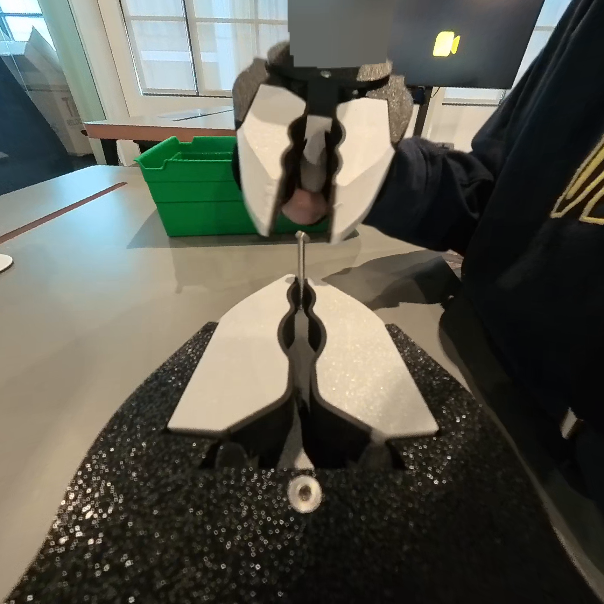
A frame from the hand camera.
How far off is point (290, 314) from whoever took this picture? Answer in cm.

approximately 10.0 cm

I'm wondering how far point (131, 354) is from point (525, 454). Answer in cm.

approximately 28.0 cm

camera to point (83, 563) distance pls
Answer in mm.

approximately 43 mm

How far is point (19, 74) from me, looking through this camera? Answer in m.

approximately 2.855 m

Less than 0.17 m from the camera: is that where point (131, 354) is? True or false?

false

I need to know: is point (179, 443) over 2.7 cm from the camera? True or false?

true

